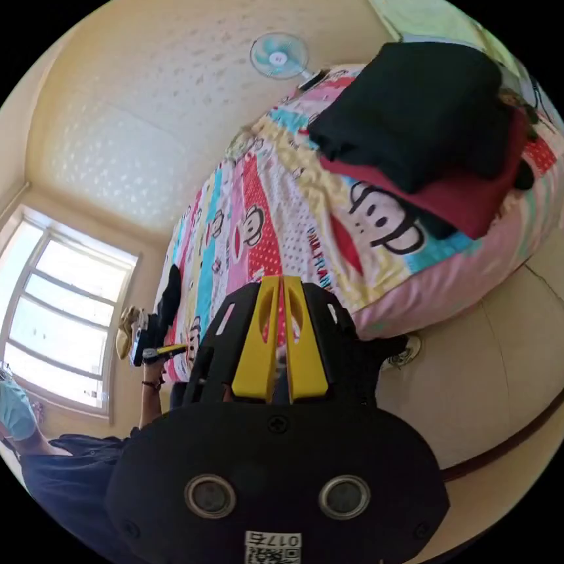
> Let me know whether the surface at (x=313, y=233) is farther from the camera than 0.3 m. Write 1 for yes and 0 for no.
1
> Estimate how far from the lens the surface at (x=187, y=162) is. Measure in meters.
1.181 m
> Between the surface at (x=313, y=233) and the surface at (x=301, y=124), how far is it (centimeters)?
57.1 cm
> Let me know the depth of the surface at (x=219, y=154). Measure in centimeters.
118.9 cm
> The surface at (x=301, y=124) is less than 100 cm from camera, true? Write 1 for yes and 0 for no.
1
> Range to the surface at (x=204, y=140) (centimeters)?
106.8 cm
